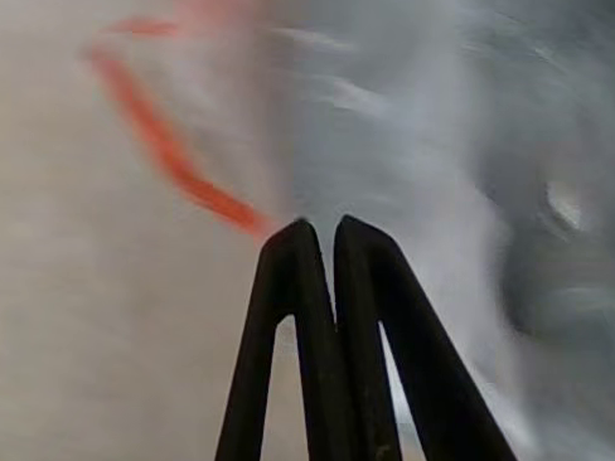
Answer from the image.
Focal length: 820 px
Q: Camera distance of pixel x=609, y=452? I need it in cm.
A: 19.5
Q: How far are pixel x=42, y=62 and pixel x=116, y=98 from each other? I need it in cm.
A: 4.3
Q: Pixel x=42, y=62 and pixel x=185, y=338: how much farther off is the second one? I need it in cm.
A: 8.6
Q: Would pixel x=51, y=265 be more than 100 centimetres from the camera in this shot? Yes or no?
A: No.
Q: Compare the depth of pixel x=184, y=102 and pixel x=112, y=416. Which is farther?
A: pixel x=112, y=416
